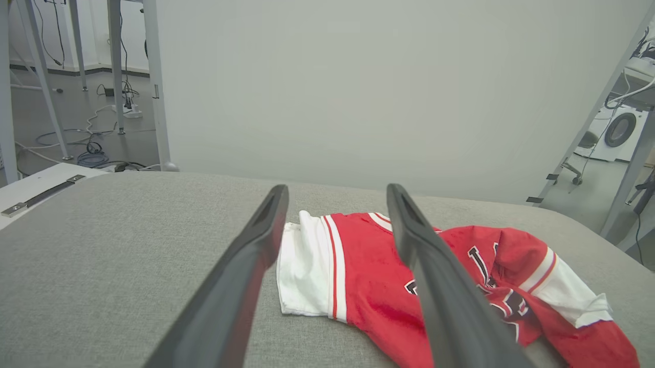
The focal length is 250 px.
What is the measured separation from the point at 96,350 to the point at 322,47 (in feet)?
2.029

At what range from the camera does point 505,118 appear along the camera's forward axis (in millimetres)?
693

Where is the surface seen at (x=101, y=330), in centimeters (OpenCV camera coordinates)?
(-19.2, 13.3, 20.1)

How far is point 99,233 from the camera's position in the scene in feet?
0.967

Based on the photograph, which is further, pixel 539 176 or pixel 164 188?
pixel 539 176

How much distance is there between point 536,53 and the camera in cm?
61.5

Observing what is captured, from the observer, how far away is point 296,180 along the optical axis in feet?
2.452

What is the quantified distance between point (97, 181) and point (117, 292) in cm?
27.1

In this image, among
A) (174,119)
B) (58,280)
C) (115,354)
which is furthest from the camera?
(174,119)

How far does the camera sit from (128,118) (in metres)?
1.600

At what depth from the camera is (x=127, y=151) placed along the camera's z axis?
1223 millimetres

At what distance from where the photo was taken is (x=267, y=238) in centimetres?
7.8

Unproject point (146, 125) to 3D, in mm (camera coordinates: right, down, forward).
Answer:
(-1127, -312, 1538)

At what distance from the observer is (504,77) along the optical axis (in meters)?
0.640

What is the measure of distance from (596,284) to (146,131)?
191.5cm

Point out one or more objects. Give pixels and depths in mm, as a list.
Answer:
- garment [358, 271]: 291 mm

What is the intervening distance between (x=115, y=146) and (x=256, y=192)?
1273 mm

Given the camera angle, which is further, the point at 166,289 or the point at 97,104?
the point at 97,104
